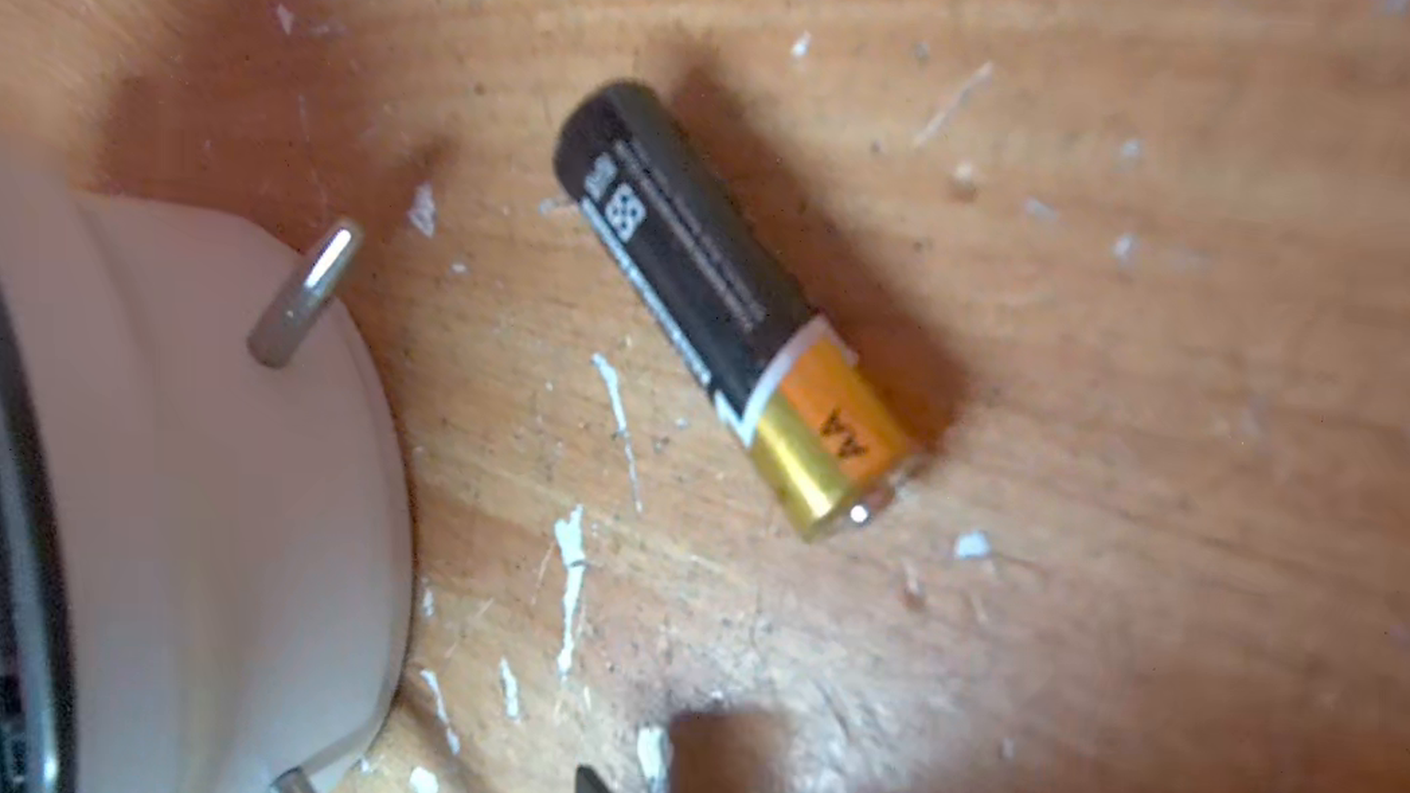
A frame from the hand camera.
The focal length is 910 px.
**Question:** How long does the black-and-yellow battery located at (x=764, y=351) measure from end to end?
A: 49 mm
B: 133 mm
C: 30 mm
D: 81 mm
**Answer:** A

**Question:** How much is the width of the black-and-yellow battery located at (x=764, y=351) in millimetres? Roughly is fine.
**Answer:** 12 mm.

